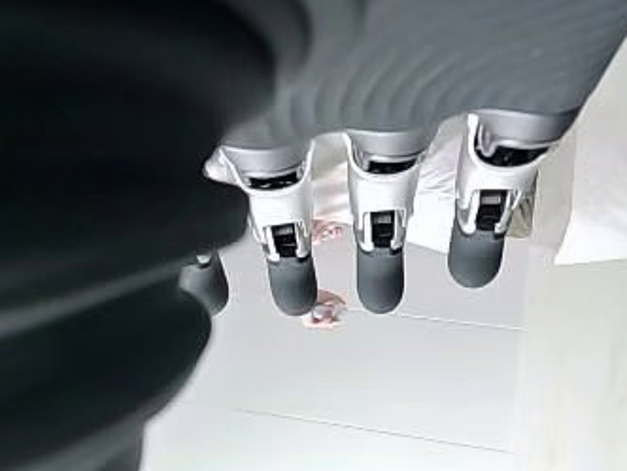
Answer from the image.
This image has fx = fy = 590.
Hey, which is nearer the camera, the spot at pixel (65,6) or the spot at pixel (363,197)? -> Out of the spot at pixel (65,6) and the spot at pixel (363,197), closest to the camera is the spot at pixel (65,6).
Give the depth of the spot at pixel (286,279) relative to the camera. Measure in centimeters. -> The estimated depth of the spot at pixel (286,279) from the camera is 17.8 cm.
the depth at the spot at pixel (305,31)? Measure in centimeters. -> In camera coordinates, the spot at pixel (305,31) has a depth of 7.8 cm.
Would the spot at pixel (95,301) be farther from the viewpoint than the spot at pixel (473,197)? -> nope
